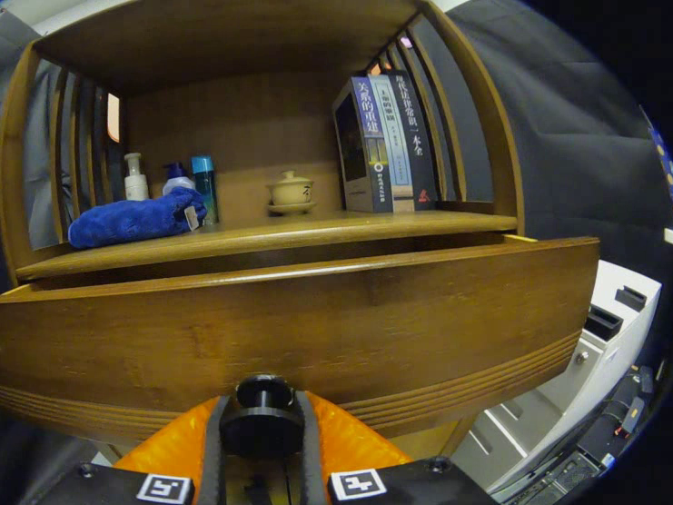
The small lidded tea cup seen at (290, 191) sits 20.3 in from the camera.
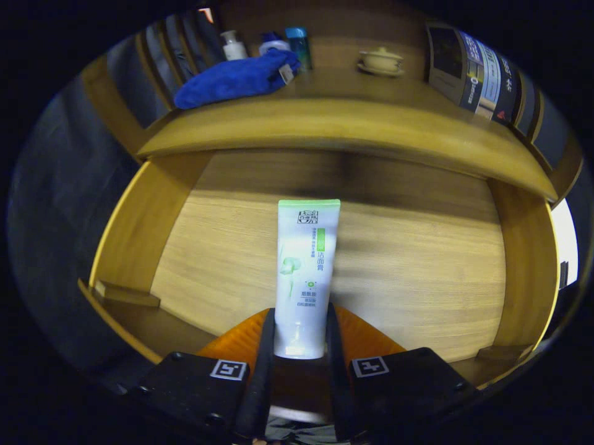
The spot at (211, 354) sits 2.9 in from the camera.
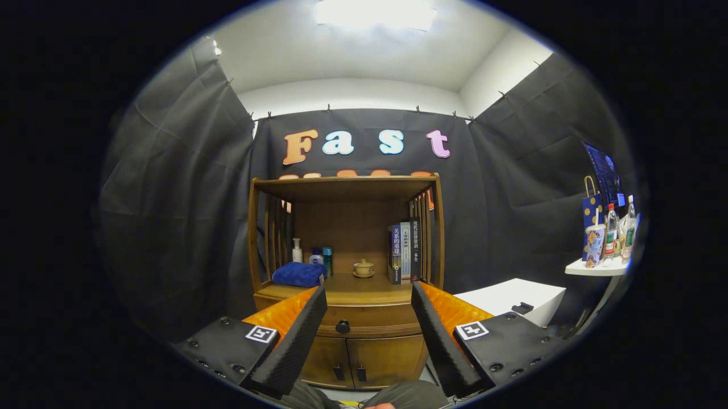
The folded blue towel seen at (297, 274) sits 24.4 in from the camera.
